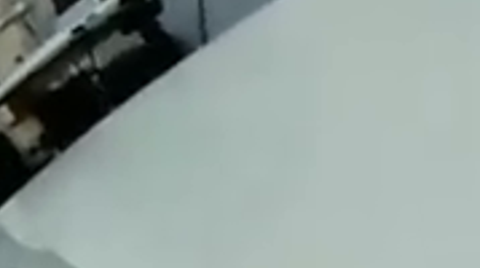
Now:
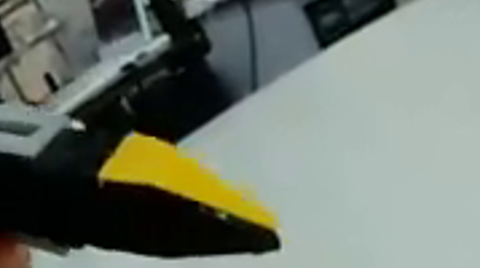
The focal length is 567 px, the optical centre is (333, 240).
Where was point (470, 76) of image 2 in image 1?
[414, 8]
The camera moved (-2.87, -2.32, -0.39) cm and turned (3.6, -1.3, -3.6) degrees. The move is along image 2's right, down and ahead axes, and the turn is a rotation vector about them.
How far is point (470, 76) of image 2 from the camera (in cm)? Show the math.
In image 1: (414, 8)
Lens distortion: too large to triangulate
Depth by eye: about 48.0 cm
